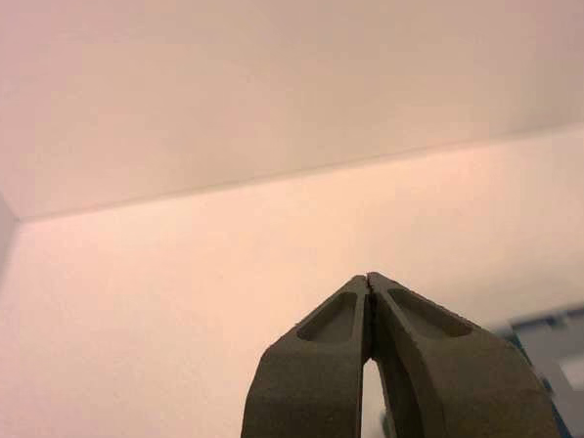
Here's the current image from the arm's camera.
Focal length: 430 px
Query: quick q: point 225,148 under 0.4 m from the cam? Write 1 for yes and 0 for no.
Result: 0
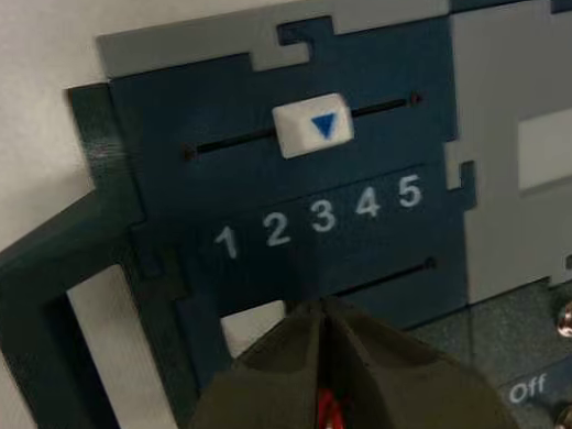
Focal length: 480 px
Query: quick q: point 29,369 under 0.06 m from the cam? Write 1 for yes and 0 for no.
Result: 0
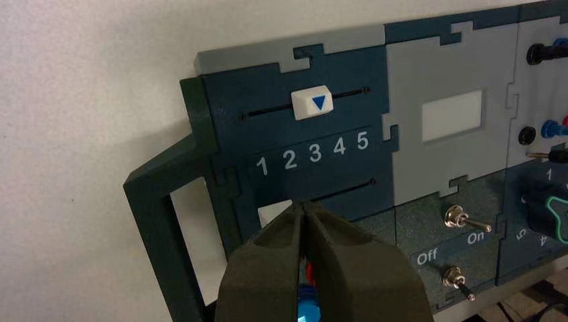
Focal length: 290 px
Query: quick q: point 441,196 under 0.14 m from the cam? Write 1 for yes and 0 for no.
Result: 0
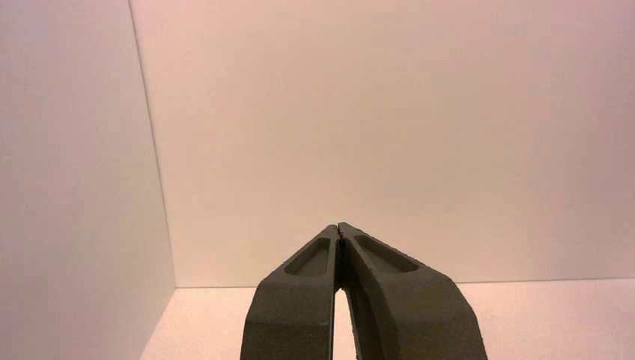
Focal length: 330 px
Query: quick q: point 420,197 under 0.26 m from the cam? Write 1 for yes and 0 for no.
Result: 0
